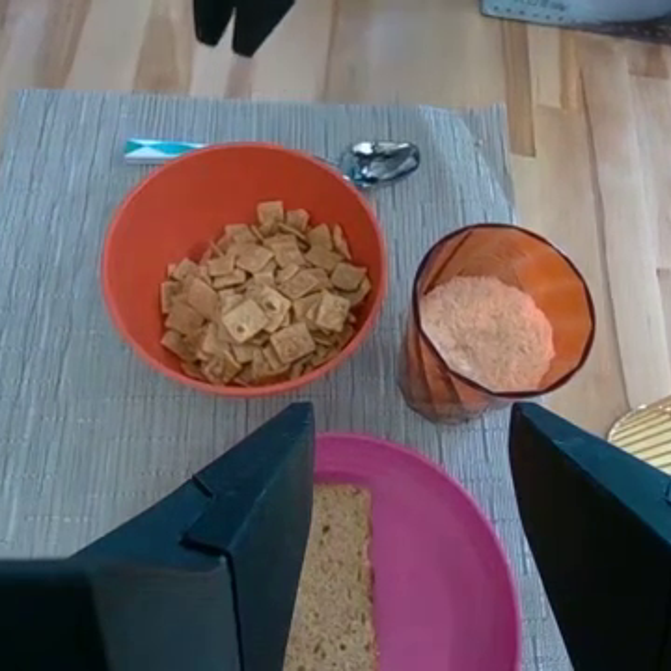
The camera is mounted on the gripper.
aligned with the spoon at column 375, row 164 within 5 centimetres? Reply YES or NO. YES
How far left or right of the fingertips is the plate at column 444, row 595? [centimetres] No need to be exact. 3 centimetres right
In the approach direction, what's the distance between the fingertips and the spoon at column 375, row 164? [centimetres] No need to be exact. 36 centimetres
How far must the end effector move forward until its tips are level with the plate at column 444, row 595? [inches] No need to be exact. 7 inches
